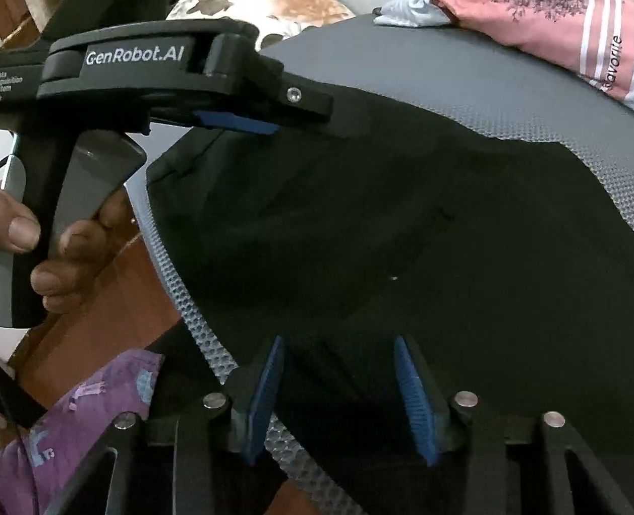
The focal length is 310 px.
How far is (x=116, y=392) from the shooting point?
0.155 m

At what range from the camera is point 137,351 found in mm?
177

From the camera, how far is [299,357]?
5.15 inches

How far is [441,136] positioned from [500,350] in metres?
0.136

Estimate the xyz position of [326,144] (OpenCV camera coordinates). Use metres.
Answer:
(0.006, -0.075, 0.199)

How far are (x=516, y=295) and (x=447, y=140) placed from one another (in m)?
0.108

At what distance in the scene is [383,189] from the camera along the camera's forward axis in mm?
171

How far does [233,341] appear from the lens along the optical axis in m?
0.140

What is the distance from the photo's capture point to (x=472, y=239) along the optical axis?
0.460ft

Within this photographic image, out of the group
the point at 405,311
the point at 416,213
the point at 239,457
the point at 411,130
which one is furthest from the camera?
the point at 411,130

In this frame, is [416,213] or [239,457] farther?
[416,213]

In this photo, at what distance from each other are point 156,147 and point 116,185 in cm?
27.4

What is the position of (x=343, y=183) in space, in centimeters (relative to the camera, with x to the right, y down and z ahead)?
(1.5, -4.4, 18.1)

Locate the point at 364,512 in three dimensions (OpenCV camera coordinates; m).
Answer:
(0.017, 0.103, 0.093)

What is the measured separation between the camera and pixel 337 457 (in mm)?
109

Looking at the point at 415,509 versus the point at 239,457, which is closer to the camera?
the point at 239,457

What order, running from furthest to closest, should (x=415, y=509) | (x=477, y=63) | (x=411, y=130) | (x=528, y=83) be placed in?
1. (x=477, y=63)
2. (x=528, y=83)
3. (x=411, y=130)
4. (x=415, y=509)

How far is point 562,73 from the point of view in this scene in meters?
0.254

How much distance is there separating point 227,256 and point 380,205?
90 mm

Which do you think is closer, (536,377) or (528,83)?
(536,377)

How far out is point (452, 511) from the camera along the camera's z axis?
4.3cm

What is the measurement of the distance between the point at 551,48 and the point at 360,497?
0.480 meters

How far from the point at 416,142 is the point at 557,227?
101 mm
